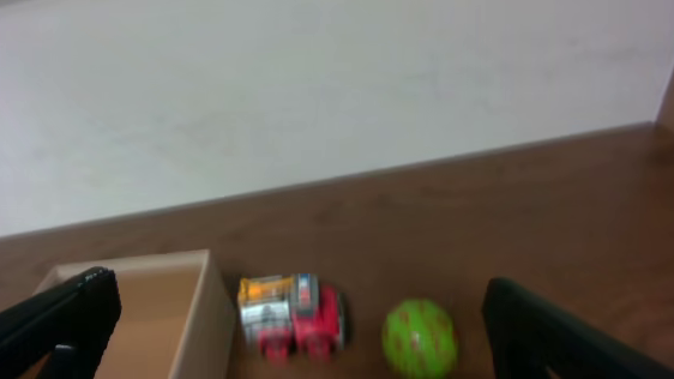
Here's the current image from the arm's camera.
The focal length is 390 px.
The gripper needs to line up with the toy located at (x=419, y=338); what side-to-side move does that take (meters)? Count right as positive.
0.102
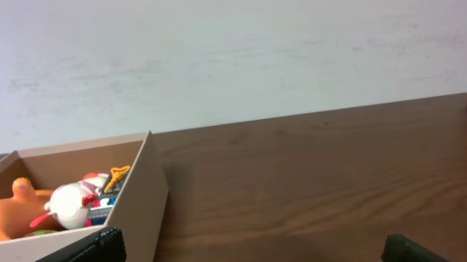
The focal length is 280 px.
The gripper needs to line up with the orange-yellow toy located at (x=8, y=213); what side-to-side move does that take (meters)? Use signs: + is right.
-0.248
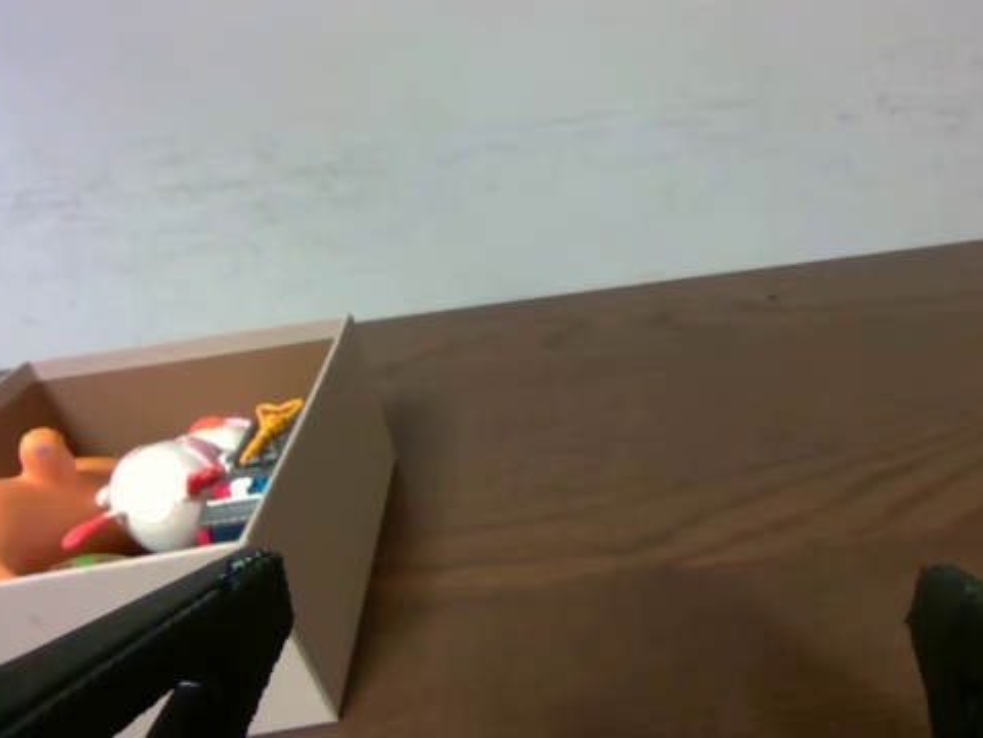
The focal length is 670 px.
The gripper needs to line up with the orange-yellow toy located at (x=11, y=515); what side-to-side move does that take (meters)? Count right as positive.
-0.248
